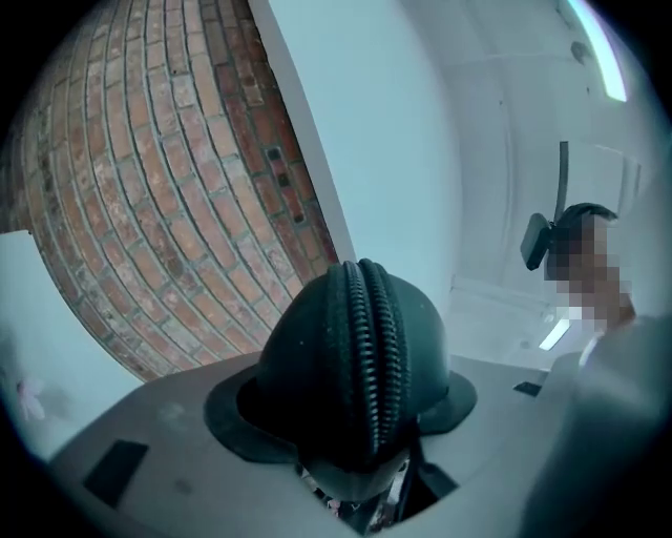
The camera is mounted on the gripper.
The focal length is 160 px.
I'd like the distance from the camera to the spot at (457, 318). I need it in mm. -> about 2110 millimetres
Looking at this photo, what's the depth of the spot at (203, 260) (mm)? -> about 315 millimetres
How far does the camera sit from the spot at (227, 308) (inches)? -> about 14.8 inches
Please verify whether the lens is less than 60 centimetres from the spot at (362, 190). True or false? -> true
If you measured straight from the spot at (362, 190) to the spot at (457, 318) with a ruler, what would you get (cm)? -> about 265.9 centimetres
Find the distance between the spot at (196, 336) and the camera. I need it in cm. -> about 32.4 centimetres
